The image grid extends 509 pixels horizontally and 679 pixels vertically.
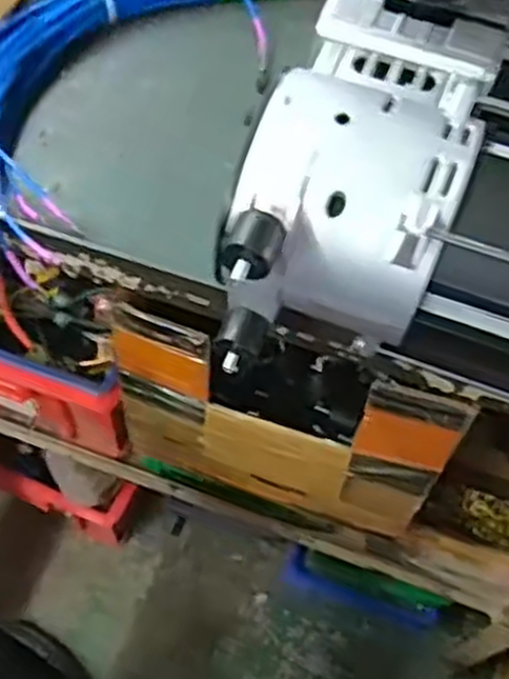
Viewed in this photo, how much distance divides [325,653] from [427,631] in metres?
0.14

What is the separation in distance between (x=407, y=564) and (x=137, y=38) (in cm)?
57.5

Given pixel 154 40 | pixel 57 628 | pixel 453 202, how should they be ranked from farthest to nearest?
pixel 57 628 > pixel 154 40 > pixel 453 202

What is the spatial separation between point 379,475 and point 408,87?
310 mm

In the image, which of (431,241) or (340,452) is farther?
(340,452)

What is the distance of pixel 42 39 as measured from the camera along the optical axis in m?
0.60

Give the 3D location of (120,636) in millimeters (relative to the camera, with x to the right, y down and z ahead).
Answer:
(-186, 410, 1118)

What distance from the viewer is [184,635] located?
1.15 meters

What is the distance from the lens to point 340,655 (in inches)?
44.54

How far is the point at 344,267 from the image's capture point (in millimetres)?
420

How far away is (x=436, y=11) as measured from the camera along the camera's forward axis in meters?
0.48

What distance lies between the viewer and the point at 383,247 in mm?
410

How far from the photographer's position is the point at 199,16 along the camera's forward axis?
63.8cm

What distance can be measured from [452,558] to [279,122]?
0.56 metres

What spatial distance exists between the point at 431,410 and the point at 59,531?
0.76m

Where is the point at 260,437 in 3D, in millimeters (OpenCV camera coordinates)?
(4, 80, 676)

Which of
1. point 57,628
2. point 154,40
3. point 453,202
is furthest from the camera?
point 57,628

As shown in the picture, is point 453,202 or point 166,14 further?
point 166,14

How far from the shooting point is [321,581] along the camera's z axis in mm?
1162

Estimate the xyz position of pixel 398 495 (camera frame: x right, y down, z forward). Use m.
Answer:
(0.118, 0.130, 0.698)

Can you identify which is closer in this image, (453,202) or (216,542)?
(453,202)

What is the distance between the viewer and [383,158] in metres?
0.41

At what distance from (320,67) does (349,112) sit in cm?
6.6
